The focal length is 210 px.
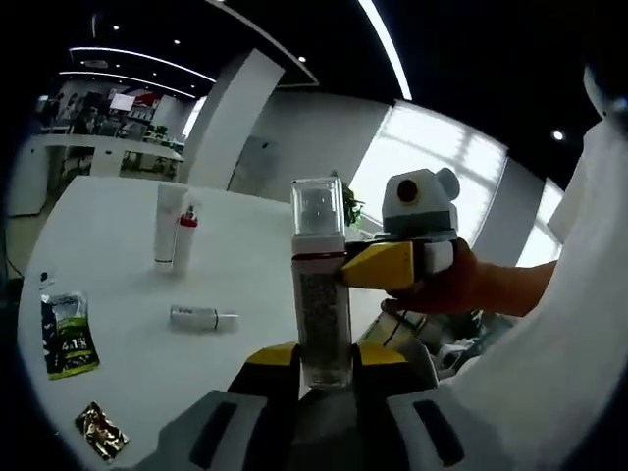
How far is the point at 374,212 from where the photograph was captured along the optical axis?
2487mm

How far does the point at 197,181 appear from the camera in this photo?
90.30 inches

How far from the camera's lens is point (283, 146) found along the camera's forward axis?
294.4 centimetres

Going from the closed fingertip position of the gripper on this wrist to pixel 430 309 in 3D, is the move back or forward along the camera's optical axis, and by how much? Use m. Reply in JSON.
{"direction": "forward", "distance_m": 0.078}

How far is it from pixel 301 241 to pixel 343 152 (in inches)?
110.13

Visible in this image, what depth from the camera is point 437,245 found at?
12.2 cm

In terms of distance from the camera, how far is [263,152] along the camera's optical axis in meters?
3.09

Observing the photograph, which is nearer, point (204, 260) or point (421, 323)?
point (204, 260)

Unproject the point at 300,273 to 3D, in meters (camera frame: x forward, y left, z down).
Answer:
(0.100, 0.011, 0.012)

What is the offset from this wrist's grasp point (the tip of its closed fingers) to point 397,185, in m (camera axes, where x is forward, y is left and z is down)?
(0.064, -0.075, -0.112)

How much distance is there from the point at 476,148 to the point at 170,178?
4.94 meters

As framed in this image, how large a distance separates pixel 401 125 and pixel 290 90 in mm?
2117

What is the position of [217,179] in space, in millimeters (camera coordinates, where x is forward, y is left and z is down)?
(2528, 1498, -981)

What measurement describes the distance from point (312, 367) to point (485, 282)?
0.20m

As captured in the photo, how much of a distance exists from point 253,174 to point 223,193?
2.32m

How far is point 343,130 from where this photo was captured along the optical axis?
255.1cm

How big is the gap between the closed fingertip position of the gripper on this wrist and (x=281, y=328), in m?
0.29

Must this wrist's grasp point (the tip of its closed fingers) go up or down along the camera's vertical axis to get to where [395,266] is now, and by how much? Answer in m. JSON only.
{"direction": "up", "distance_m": 0.041}

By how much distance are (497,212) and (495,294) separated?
246.0 centimetres

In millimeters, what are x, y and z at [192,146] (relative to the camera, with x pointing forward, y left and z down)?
(2119, 1750, -1364)

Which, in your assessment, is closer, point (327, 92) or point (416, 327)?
point (416, 327)

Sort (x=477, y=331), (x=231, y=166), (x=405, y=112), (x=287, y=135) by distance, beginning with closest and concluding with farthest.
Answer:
(x=477, y=331), (x=405, y=112), (x=231, y=166), (x=287, y=135)

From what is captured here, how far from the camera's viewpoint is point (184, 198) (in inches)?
12.35

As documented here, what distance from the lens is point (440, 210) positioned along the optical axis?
0.558 ft

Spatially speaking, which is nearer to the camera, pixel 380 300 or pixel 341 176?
pixel 380 300

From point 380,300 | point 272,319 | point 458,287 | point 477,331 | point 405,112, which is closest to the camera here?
point 458,287

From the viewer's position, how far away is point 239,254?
0.58m
